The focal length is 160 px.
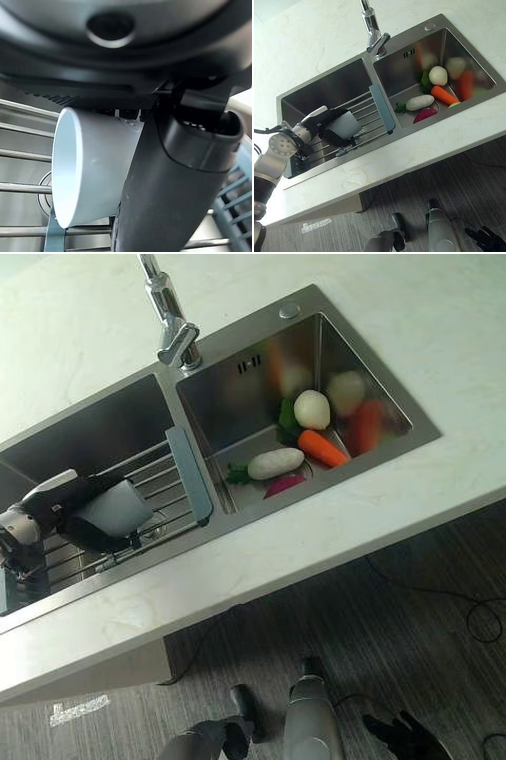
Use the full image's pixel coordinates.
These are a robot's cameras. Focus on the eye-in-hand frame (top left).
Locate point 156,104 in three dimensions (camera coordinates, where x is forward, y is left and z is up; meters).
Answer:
(0.070, -0.013, 0.009)

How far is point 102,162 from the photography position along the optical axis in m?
0.09

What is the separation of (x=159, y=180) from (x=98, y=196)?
0.05 metres

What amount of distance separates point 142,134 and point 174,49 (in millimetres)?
36

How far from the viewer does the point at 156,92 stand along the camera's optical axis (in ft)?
0.23

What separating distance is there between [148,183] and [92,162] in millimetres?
37

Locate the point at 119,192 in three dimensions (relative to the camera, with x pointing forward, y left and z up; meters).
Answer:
(0.095, 0.004, -0.041)

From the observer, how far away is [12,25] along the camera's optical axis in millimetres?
41

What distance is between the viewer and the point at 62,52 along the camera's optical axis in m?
0.05

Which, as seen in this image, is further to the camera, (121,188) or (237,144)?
(121,188)

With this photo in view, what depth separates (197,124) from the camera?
0.199ft

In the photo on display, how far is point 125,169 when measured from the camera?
3.68 inches

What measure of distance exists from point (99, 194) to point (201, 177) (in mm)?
58

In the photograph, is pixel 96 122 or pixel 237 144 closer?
pixel 237 144

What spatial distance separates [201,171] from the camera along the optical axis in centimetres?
5.6

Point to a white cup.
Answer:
(88, 179)

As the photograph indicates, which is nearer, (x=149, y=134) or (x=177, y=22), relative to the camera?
(x=177, y=22)

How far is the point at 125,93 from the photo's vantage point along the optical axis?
62 millimetres
